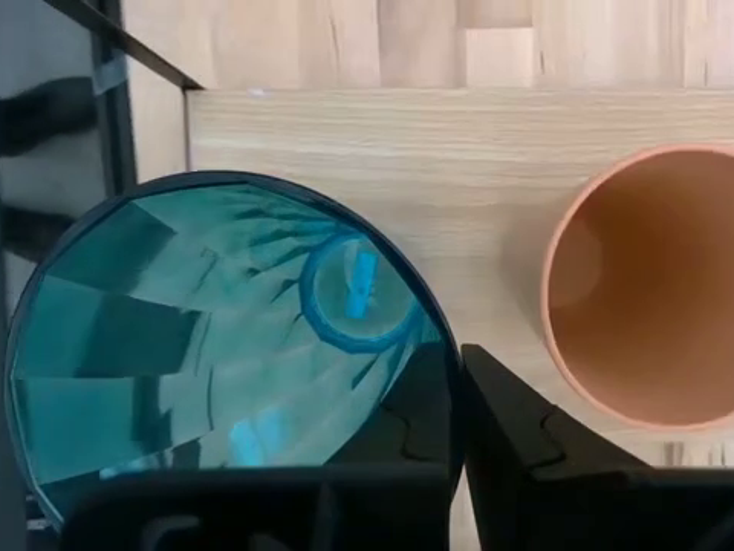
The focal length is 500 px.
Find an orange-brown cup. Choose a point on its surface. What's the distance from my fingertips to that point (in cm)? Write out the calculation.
Where the fingertips would meet: pixel (463, 365), depth ≈ 10.9 cm
Orange-brown cup: pixel (684, 283), depth ≈ 20.4 cm
Forward = object depth - fingertip depth = 20.4 - 10.9 = 9.5 cm
Right of the fingertips ≈ 10.0 cm
Down from the fingertips ≈ -1.7 cm
Distance = √(forward² + right² + down²) = √(9.5² + 10.0² + (-1.7)²) = 13.9 cm
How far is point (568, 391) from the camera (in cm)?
27.5
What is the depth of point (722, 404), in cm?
15.0
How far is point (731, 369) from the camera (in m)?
0.16
